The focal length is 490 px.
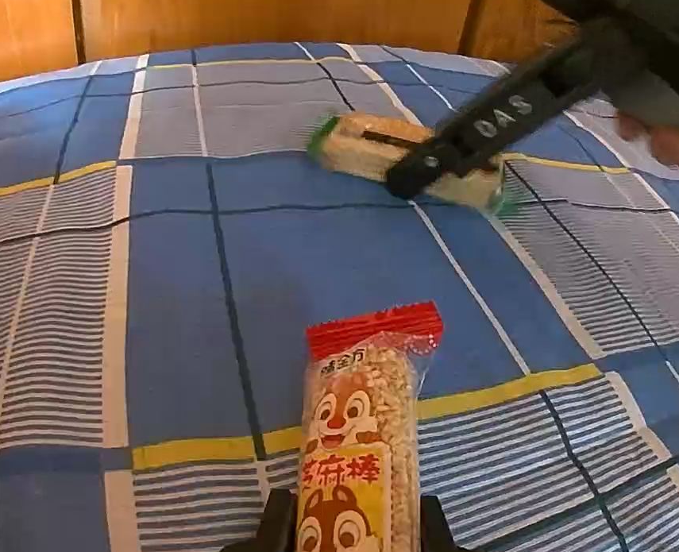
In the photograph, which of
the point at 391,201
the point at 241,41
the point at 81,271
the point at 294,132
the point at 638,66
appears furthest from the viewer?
the point at 241,41

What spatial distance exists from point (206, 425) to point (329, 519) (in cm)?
5.3

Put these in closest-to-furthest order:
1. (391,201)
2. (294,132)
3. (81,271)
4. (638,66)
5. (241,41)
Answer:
1. (638,66)
2. (81,271)
3. (391,201)
4. (294,132)
5. (241,41)

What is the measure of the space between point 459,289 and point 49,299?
15.5cm

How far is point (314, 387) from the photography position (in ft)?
0.404

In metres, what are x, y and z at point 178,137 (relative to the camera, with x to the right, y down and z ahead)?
(-0.087, -0.079, 0.251)

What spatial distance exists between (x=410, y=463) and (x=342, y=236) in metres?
0.118

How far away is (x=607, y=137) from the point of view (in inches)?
14.63

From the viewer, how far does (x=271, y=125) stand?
0.272m

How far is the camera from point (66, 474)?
10.8 cm

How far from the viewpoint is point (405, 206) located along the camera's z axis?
228 mm

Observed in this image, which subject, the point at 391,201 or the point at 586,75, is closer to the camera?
the point at 586,75

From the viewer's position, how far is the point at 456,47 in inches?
19.36

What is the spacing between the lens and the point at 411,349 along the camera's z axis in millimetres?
127

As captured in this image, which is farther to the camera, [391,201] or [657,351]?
[391,201]

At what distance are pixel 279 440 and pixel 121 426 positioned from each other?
0.150 feet

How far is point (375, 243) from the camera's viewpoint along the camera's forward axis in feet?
0.664

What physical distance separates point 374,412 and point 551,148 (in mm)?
283

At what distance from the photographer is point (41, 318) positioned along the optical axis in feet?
0.485

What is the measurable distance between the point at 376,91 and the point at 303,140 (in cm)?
10.1

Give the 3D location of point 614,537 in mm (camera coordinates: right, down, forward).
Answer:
(83, 74, 113)

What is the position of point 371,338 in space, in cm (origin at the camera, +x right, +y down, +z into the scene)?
(0.8, 1.7, 12.9)

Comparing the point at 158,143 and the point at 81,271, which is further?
the point at 158,143
